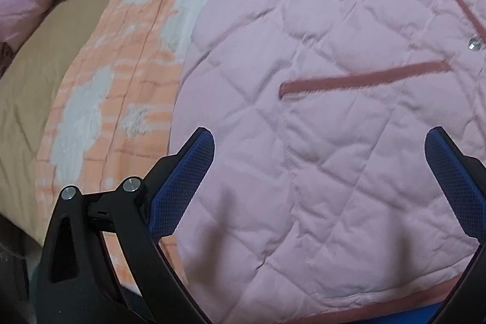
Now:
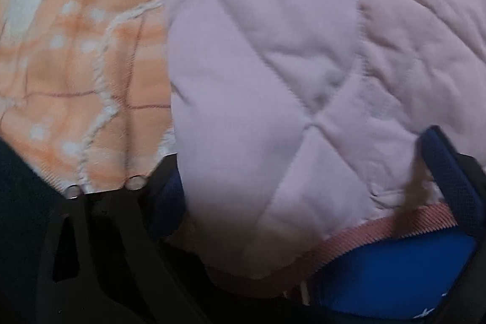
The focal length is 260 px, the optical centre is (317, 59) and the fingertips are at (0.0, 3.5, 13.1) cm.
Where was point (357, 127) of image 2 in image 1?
[296, 264]
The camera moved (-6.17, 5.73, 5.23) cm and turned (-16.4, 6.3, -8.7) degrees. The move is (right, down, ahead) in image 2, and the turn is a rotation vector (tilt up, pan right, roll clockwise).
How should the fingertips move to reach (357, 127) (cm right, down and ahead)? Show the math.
In image 1: (296, 264)
Lens distortion: too large to triangulate
Depth by eye ≈ 9.8 cm
Right of the camera = (x − centre x) × depth ÷ focal length = (357 − 317) × 9.8 ÷ 260 = 1.5 cm
Down from the camera = (y − centre y) × depth ÷ focal length = (127 − 59) × 9.8 ÷ 260 = 2.6 cm
Offset = (right, down, depth) − fingertips = (1.5, 2.6, 9.8) − (0.0, 3.5, 13.1) = (1.5, -0.9, -3.3) cm
Is that point where the fingertips would close? maybe
